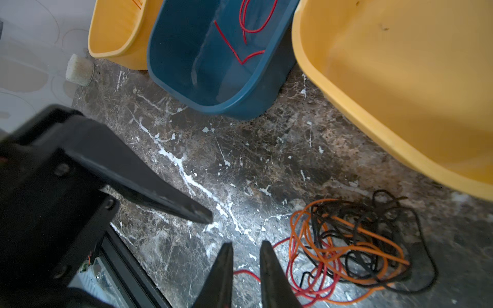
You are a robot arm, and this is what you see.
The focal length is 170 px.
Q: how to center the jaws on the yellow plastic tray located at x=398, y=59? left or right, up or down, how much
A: Right: 12.3 centimetres, up: 8.8 centimetres.
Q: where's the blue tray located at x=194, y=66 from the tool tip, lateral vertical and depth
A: Left: 7.0 centimetres, up: 7.9 centimetres, forward: 20.4 centimetres.
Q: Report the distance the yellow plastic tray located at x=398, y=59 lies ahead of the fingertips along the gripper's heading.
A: ~9.1 centimetres.
